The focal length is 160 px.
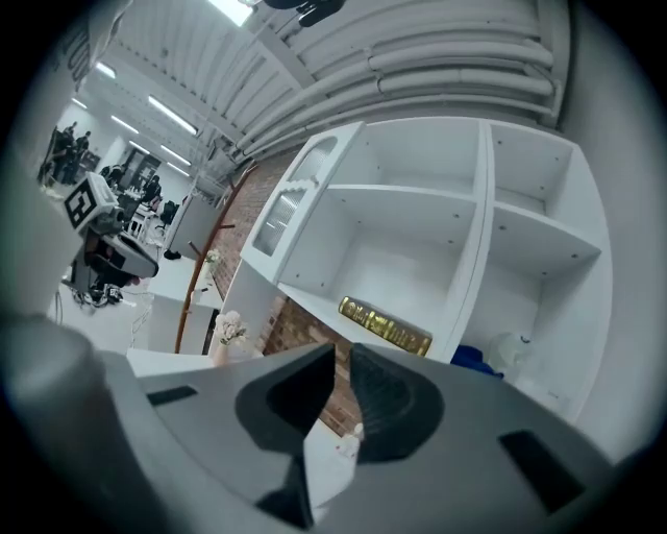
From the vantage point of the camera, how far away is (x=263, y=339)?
0.82 m

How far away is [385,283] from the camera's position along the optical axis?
506 millimetres

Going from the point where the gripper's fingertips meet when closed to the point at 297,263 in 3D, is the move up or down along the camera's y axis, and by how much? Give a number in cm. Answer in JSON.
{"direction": "up", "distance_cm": 5.8}

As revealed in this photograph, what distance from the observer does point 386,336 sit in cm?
30.9

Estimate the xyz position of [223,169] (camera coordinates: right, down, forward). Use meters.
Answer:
(-2.533, -2.107, 2.686)

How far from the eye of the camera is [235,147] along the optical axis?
1856 mm

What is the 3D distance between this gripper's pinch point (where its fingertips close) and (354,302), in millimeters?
276

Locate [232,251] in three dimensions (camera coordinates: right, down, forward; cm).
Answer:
(-107.0, -13.4, 141.4)

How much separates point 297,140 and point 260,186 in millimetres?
709

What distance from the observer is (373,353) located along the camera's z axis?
0.09 m

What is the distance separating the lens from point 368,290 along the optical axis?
20.81 inches

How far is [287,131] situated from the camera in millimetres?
1395

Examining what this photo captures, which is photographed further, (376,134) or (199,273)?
(199,273)

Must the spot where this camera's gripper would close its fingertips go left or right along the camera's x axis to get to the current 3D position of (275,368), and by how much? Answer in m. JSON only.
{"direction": "left", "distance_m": 0.025}

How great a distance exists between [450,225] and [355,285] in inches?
13.91

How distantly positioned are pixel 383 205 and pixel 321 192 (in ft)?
0.60

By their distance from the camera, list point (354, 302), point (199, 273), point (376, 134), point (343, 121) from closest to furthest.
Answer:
1. point (354, 302)
2. point (376, 134)
3. point (199, 273)
4. point (343, 121)

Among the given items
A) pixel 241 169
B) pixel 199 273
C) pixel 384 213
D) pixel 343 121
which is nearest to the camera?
pixel 384 213

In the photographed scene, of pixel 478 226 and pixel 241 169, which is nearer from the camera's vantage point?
pixel 478 226

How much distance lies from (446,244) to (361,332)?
355 mm

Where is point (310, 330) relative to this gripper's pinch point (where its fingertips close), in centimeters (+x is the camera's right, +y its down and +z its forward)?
(-12.4, 24.5, 57.7)

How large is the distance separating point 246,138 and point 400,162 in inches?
87.86

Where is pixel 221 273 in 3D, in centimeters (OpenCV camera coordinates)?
(-122.3, 9.0, 141.9)

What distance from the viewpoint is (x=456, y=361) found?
0.765 feet

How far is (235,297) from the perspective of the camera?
0.59 metres

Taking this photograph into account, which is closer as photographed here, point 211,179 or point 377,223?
point 377,223

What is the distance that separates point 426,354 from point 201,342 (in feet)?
4.95
